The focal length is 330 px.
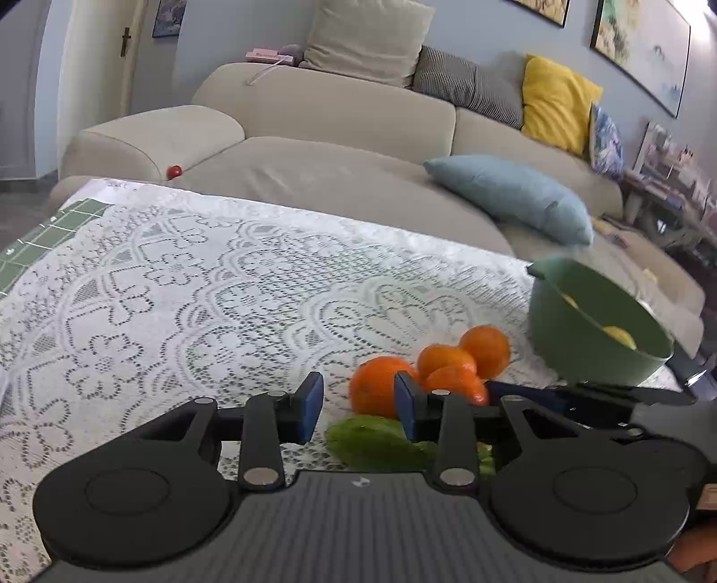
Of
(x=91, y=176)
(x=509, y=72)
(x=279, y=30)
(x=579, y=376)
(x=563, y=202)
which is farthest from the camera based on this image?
(x=509, y=72)

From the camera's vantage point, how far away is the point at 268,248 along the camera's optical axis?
37.8 cm

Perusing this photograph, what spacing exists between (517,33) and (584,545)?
1.715 meters

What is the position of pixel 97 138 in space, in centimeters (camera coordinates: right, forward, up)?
(-57.4, 49.5, 35.1)

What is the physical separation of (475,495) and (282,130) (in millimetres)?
1234

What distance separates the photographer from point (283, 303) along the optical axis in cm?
30.4

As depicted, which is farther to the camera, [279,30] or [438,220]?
[279,30]

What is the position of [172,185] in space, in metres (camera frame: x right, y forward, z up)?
(-0.359, 0.541, 0.218)

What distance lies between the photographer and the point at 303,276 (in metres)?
0.349

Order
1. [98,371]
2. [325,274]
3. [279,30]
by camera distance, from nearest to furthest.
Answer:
[98,371] → [325,274] → [279,30]

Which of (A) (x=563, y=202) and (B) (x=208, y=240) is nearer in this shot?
(B) (x=208, y=240)

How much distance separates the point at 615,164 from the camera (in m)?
1.156

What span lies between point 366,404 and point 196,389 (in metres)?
0.114

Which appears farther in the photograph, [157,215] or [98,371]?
[157,215]

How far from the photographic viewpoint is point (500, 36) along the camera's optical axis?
3.390 ft

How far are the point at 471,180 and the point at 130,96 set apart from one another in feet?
9.257

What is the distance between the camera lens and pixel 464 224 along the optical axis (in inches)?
25.21

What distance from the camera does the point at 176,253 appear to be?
0.329m

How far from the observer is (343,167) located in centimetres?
72.0

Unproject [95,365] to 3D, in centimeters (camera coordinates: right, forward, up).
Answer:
(-19.6, 18.7, -4.9)

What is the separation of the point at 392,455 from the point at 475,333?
144mm

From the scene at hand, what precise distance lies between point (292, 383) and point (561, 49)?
5.849 ft

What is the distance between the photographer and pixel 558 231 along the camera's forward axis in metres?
0.683
